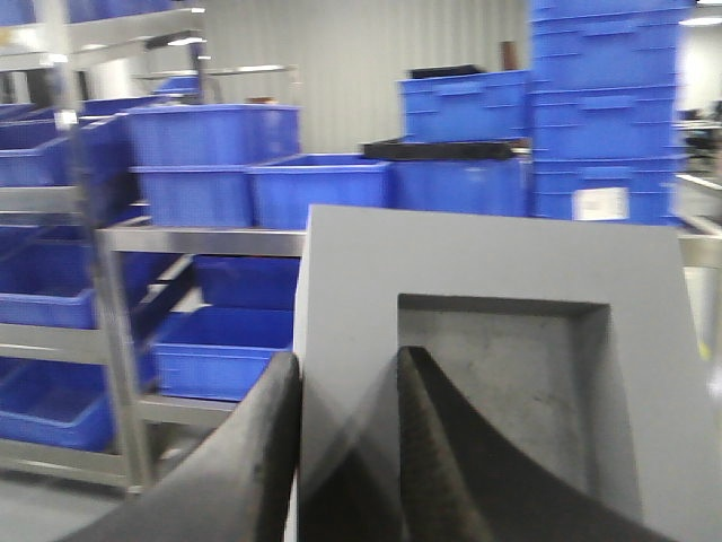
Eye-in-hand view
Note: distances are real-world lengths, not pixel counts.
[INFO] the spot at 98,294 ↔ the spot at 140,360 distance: 0.23 metres
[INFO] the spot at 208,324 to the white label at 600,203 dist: 1.23 metres
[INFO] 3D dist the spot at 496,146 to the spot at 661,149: 0.34 metres
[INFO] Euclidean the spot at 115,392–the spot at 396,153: 1.03 metres
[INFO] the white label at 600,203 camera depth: 1.27 metres
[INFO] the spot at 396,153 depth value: 1.35 metres
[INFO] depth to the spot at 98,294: 1.53 metres
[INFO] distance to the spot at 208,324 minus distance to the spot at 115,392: 0.25 metres
